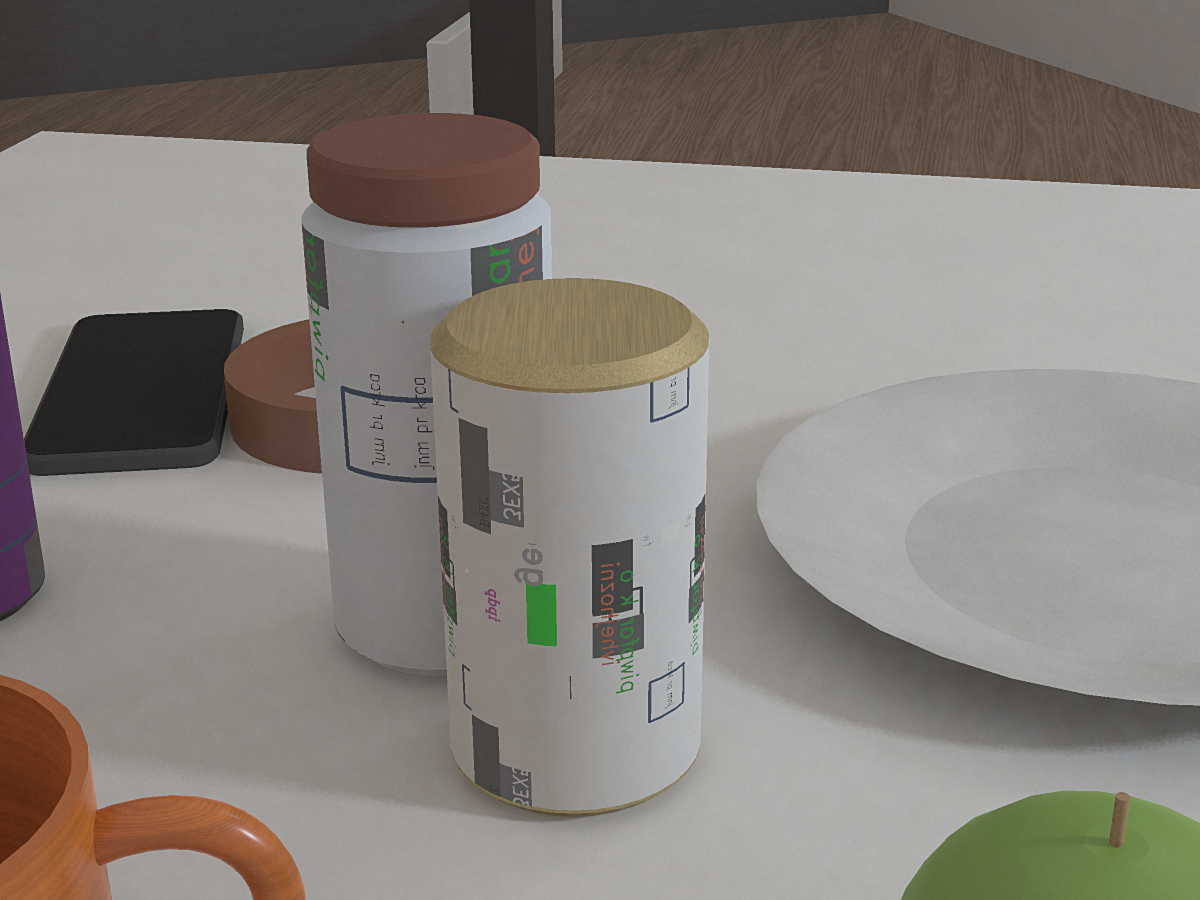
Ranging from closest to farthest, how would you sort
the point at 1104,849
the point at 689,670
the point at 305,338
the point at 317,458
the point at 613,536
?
1. the point at 1104,849
2. the point at 613,536
3. the point at 689,670
4. the point at 317,458
5. the point at 305,338

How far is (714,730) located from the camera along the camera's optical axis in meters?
0.471

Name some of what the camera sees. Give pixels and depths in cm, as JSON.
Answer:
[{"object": "phone", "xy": [136, 394], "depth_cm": 66.2}, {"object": "can", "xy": [572, 540], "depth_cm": 39.9}]

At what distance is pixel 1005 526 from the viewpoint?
56.9 centimetres

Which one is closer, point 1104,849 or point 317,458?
point 1104,849

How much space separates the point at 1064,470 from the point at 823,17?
3.942m

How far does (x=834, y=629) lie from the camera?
518mm

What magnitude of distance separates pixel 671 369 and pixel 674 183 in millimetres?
565

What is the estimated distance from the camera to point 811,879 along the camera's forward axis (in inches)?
16.31

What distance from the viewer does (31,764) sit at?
35.0 cm

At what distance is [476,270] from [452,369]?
0.054 m

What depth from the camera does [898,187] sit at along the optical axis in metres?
0.933

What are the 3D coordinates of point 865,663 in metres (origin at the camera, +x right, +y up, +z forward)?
(0.076, -0.061, 0.501)

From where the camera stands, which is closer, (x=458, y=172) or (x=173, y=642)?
(x=458, y=172)

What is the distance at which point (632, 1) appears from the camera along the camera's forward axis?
4.147m

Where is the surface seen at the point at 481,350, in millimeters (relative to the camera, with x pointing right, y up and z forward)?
(-27, 22, 394)

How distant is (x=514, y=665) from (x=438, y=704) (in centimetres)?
7.3

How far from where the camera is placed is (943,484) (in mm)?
596
